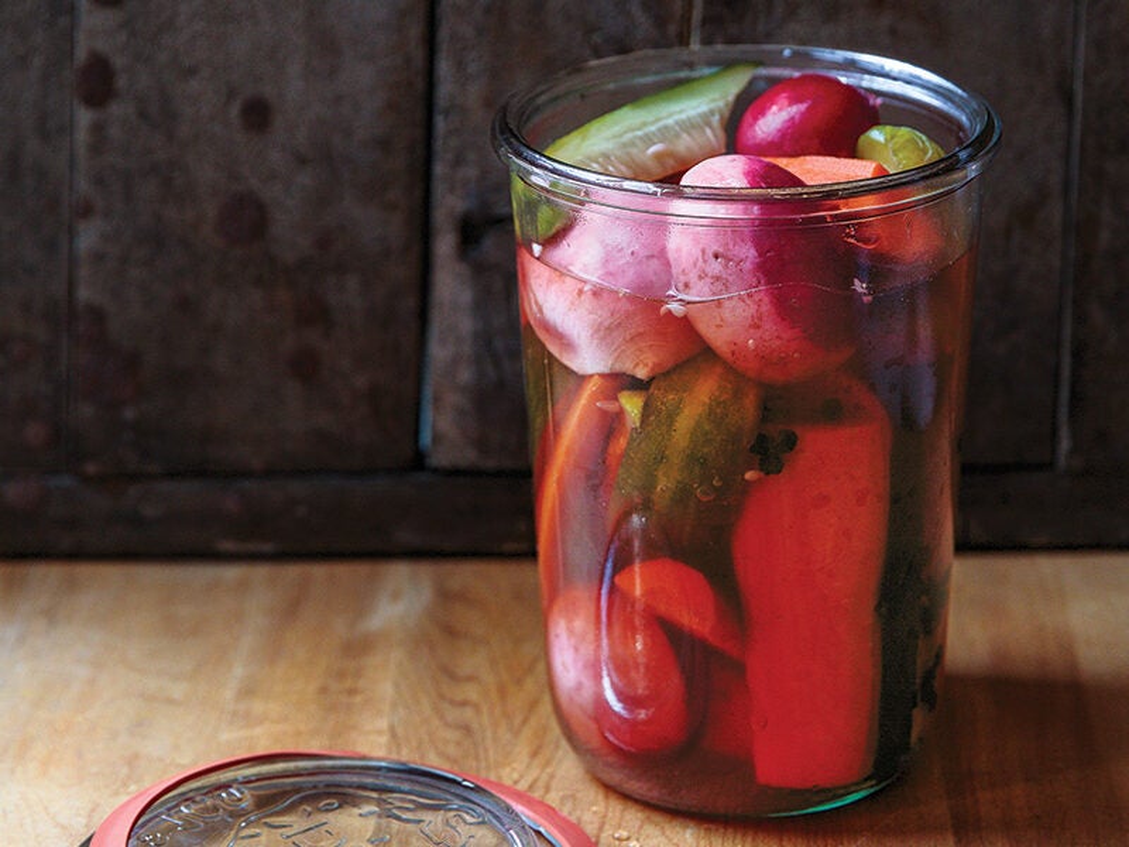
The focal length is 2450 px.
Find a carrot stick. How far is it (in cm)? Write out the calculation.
Position in the image: (576, 482)
Edge pixels: (545, 597), (596, 374)
Apparent span = sqrt((596 - 545)**2 + (597 - 374)**2) = 229 px
Actual span ~ 4.9 cm
Distance = focal length * actual span / apparent span = 2450 * 4.9 / 229 = 52.4 cm
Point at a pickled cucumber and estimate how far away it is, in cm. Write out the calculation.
Position in the image: (692, 453)
Edge pixels: (672, 552), (714, 355)
Apparent span = sqrt((714 - 672)**2 + (552 - 355)**2) = 201 px
Actual span ~ 4.1 cm
Distance = focal length * actual span / apparent span = 2450 * 4.1 / 201 = 50.0 cm
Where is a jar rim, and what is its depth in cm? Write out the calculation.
Position in the image: (771, 61)
Edge pixels: (491, 133), (995, 120)
Apparent span = sqrt((995 - 491)**2 + (133 - 120)**2) = 504 px
Actual span ~ 10.8 cm
Distance = focal length * actual span / apparent span = 2450 * 10.8 / 504 = 52.5 cm
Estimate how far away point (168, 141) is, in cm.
61.2
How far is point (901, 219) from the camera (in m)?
0.491
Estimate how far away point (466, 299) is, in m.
0.625
